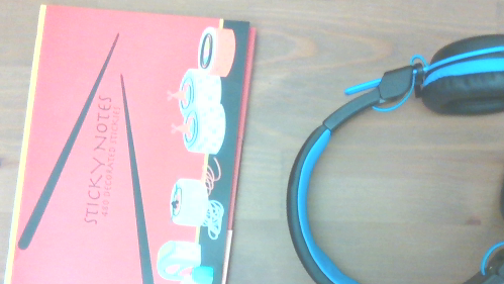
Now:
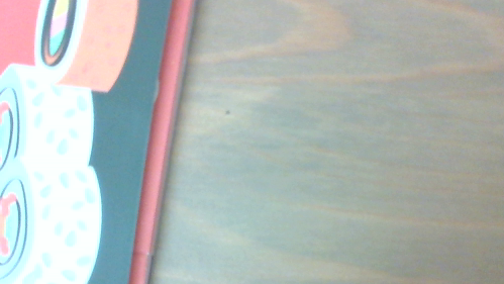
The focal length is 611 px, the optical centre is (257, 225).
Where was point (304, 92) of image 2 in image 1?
[300, 73]
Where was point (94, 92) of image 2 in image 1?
[221, 77]
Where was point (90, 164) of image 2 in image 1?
[220, 103]
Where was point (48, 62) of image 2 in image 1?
[203, 67]
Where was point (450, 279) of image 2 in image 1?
[360, 144]
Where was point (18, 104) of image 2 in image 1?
[193, 83]
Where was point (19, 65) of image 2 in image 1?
[192, 69]
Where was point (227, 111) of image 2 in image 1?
[269, 83]
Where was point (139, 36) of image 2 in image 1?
[237, 55]
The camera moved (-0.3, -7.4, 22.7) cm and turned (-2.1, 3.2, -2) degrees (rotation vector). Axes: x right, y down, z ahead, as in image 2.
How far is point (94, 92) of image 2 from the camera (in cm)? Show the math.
In image 1: (221, 77)
Lens distortion: small
With the camera's turn undone = (221, 77) rotated by (2.1, -3.2, 2) degrees = (192, 51)
Shift in x = 192 - 94 = 98 px
Pixels from centre = 192 - 257 = -65 px
Depth = (focal length * move right - pixels from centre * move ahead) / shift = (611 * (-0.3) - (-65) * 22.7) / 98 = (-183.3 - (-1475.5)) / 98 = 1292.2 / 98 = 13.2 cm
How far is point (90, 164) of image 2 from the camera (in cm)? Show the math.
In image 1: (220, 103)
Lens distortion: small
With the camera's turn undone = (220, 103) rotated by (2.1, -3.2, 2) degrees = (190, 77)
Shift in x = 190 - 90 = 100 px
Pixels from centre = 190 - 257 = -67 px
Depth = (focal length * move right - pixels from centre * move ahead) / shift = (611 * (-0.3) - (-67) * 22.7) / 100 = (-183.3 - (-1520.9)) / 100 = 1337.6 / 100 = 13.4 cm
